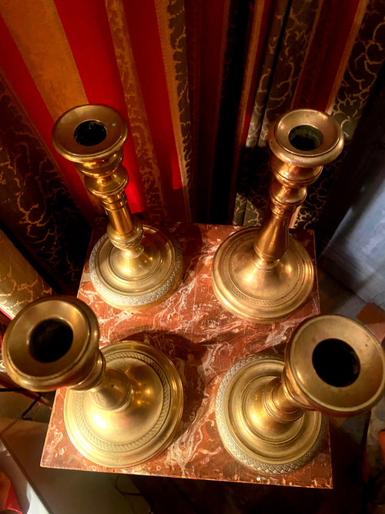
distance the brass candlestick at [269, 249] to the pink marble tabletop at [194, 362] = 14 cm.
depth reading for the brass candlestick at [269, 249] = 57 cm.
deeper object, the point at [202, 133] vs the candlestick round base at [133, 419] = The point at [202, 133].
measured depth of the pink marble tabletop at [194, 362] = 59 cm.
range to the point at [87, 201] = 67 cm.
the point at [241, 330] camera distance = 60 cm.
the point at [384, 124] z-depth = 68 cm.
